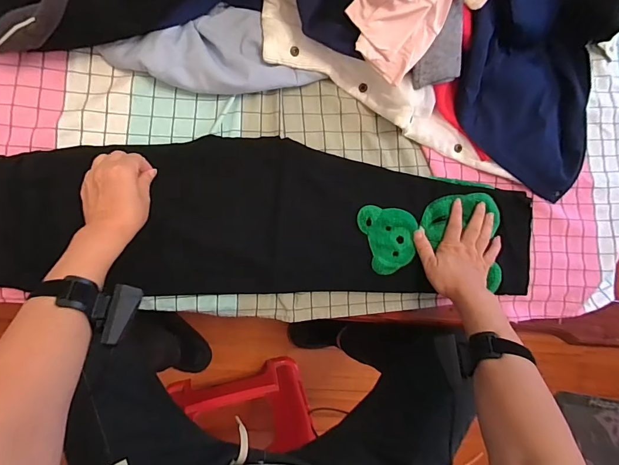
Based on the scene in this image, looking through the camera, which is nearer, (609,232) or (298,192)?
(298,192)

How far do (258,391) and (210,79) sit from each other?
742mm

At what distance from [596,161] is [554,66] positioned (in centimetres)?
19.5

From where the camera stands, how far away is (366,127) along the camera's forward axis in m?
0.636

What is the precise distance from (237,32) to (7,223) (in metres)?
0.420

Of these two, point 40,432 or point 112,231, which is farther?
point 112,231

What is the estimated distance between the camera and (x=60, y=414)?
1.125ft

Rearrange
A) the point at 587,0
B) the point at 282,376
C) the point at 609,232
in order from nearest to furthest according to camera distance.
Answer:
the point at 587,0 → the point at 609,232 → the point at 282,376

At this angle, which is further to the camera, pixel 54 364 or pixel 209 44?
pixel 209 44

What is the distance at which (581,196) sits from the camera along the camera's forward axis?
0.718m

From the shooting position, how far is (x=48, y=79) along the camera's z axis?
20.75 inches

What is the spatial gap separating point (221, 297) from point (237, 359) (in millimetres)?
529

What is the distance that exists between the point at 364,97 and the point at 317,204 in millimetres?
196

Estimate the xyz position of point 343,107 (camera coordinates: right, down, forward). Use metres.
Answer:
(0.053, -0.204, 0.629)

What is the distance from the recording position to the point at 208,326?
1.044 metres

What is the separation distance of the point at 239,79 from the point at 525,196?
0.513 metres

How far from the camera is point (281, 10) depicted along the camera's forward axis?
0.573 m

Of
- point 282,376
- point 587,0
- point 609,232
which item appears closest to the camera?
point 587,0

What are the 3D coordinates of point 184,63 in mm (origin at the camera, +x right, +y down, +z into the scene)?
(-179, -240, 530)

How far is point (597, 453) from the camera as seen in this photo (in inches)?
52.46

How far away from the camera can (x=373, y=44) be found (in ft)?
1.784

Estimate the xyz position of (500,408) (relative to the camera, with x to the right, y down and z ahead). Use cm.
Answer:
(21.2, 19.7, 44.3)

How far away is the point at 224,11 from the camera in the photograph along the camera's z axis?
567mm
